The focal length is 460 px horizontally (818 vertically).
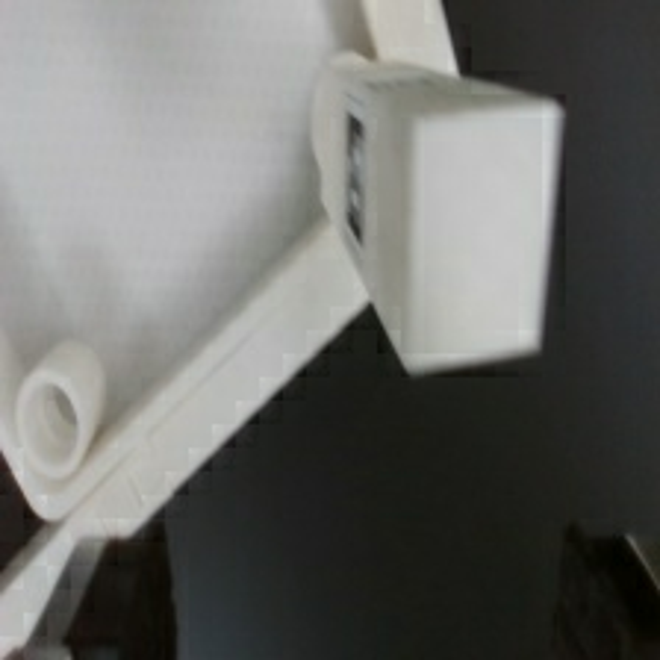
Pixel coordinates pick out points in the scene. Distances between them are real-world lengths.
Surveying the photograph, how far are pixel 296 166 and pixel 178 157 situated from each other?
0.06 m

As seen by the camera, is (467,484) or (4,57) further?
(467,484)

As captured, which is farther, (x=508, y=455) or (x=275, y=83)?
(x=508, y=455)

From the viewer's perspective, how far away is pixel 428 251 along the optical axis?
0.306 ft

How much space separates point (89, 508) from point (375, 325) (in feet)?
0.51

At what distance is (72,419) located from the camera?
0.804 ft

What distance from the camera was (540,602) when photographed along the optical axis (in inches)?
11.32

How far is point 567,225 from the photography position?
0.801 feet

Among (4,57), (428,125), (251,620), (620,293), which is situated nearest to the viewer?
(428,125)

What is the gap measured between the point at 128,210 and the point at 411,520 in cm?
18.1

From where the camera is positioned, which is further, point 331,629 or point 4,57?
point 331,629

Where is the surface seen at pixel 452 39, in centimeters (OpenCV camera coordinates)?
(5.7, -7.7, 22.5)

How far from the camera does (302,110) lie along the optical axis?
0.23 m

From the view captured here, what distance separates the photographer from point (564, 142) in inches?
9.30

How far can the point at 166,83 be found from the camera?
0.729ft

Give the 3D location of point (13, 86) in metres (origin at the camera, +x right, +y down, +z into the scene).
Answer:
(-0.153, -0.064, 0.221)

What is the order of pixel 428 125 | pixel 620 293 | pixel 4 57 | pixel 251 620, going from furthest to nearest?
pixel 251 620, pixel 620 293, pixel 4 57, pixel 428 125

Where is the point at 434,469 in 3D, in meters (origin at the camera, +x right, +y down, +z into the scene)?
(0.058, 0.047, 0.268)

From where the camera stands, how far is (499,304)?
0.317ft

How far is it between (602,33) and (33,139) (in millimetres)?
277

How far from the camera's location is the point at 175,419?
0.23 meters

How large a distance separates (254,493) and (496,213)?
7.92 inches

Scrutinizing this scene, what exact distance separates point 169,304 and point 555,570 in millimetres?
241
